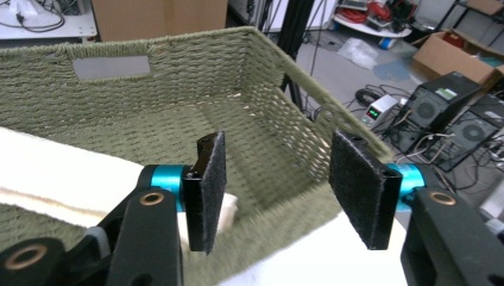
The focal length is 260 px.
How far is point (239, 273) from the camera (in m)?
0.254
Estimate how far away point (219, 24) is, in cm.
165.4
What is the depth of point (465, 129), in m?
1.233
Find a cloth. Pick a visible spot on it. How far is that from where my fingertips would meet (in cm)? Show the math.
Where the fingertips would meet: pixel (272, 157), depth: about 11.2 cm
Cloth: pixel (67, 181), depth: about 25.4 cm
Forward = object depth - fingertip depth = 25.4 - 11.2 = 14.2 cm
Right of the fingertips: about -19.2 cm
Down from the fingertips: about 3.2 cm
Distance = sqrt(forward^2 + right^2 + down^2) = sqrt(14.2^2 + (-19.2)^2 + 3.2^2) = 24.1 cm
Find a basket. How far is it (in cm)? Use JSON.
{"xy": [137, 118], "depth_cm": 36.1}
